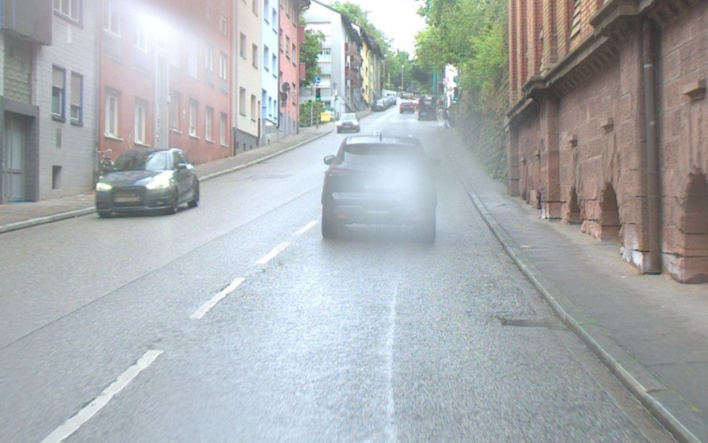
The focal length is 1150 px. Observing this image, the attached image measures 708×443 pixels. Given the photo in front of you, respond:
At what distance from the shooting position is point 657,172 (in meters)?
12.8

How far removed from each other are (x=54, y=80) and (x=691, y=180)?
70.5 ft

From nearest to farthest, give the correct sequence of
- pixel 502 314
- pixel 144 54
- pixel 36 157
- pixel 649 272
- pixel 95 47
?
pixel 502 314, pixel 649 272, pixel 36 157, pixel 95 47, pixel 144 54

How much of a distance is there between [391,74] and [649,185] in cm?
544

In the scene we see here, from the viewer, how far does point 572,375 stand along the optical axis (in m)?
7.86

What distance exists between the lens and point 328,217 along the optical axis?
17.4 m

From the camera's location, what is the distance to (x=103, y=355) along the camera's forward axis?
27.5 ft

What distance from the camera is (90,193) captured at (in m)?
32.1

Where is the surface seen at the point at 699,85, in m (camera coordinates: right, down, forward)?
(3.30, -1.24, 10.93)

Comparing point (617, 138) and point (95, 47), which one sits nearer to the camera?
point (617, 138)

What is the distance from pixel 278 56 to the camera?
239ft

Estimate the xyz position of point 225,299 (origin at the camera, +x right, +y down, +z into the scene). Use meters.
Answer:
(-1.26, 0.72, 11.35)

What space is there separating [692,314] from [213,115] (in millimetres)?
43898

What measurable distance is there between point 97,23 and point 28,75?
18.5ft

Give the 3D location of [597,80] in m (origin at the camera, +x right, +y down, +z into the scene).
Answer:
(3.65, -2.02, 17.17)

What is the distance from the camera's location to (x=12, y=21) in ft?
85.1

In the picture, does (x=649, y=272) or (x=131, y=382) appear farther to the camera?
(x=649, y=272)

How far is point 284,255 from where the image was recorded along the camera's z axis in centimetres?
1558

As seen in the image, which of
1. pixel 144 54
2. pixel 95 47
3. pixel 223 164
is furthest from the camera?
pixel 223 164

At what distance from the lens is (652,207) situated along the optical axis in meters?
12.9

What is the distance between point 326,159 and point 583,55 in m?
4.08

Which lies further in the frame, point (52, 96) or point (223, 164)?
point (223, 164)

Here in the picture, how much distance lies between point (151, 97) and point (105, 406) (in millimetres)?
34058
